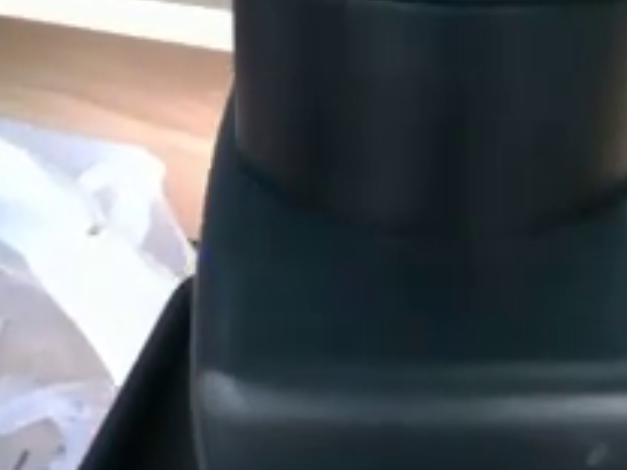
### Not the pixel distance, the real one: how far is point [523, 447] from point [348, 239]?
A straight line from point [523, 447] to point [348, 239] would be 1.9 centimetres long.

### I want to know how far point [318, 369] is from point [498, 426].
The direct distance between point [318, 369] and point [498, 426] works out to 1.2 centimetres.

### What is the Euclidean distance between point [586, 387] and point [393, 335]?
The vector from point [586, 387] to point [393, 335] has a length of 1.2 centimetres.

